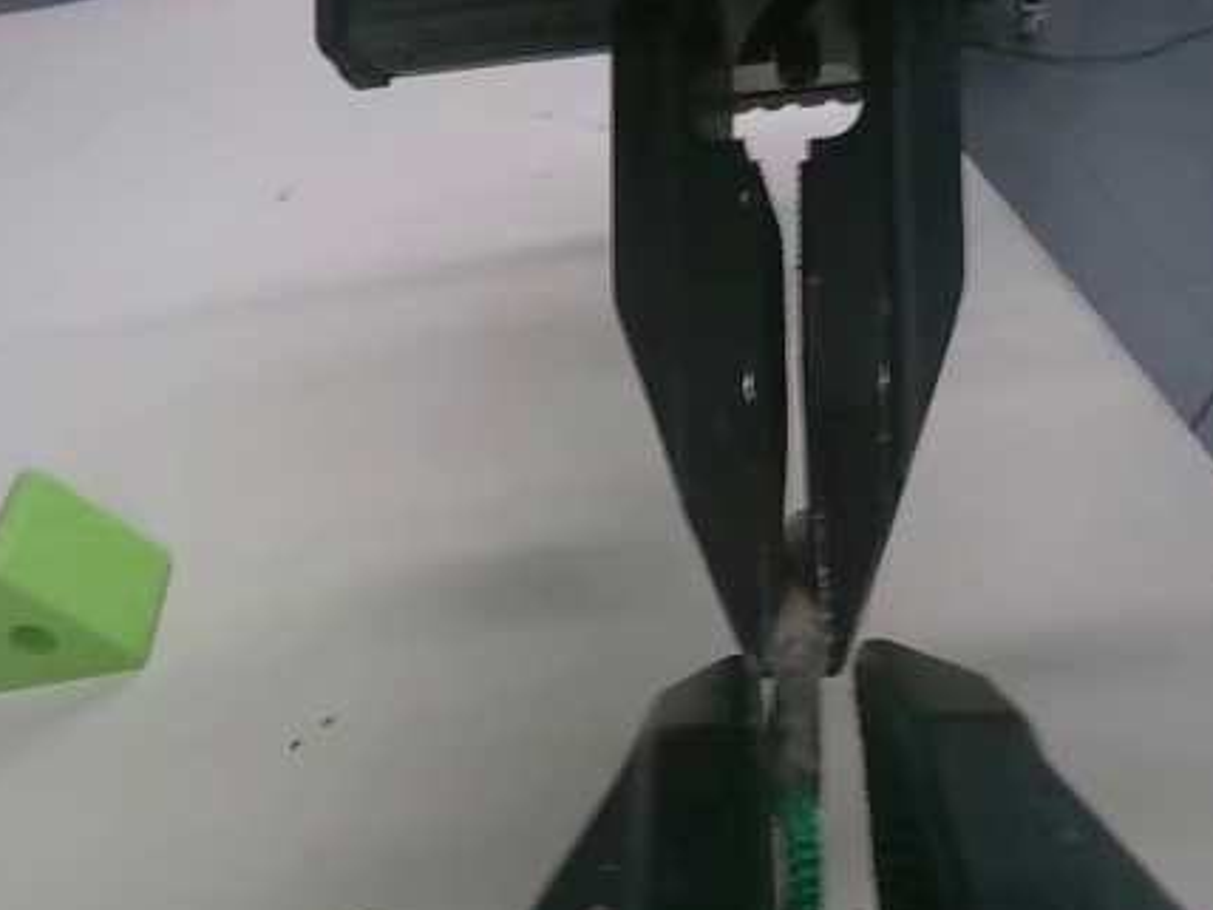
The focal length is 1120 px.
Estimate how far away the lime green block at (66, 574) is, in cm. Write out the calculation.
True size ≈ 3.6 cm
Edge pixels: (66, 486), (66, 681)
Size in the image = 681 - 486 = 195 px
Distance from the camera = focal length · true size / size in the image = 1120 · 3.6 / 195 = 20.7 cm
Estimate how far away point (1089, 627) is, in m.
0.189
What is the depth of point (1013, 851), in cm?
6.9
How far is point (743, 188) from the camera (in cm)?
11.5
